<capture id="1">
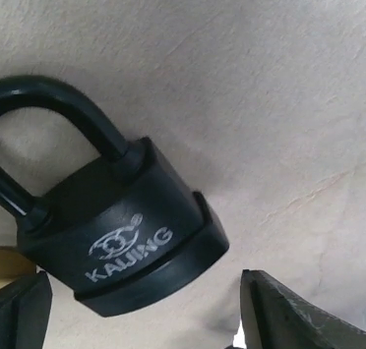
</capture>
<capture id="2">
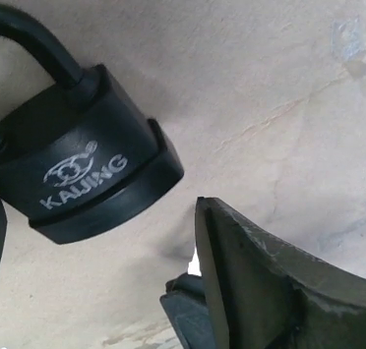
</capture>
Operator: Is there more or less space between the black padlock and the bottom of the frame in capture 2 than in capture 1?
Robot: more
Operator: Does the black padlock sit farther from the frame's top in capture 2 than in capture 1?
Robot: no
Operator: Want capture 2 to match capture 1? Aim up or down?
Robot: up
